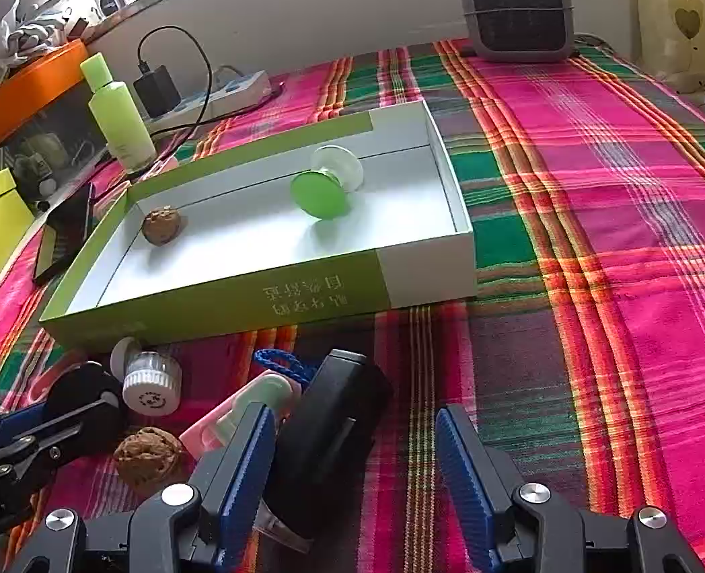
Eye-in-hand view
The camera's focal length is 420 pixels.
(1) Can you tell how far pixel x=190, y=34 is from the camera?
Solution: 56.5 centimeters
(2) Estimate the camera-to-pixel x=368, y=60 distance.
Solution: 49.2 centimeters
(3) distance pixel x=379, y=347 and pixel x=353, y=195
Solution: 11.5 centimeters
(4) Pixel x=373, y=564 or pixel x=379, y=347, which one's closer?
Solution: Pixel x=373, y=564
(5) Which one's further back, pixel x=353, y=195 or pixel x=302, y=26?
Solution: Pixel x=302, y=26
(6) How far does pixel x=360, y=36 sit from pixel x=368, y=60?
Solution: 12.1 centimeters
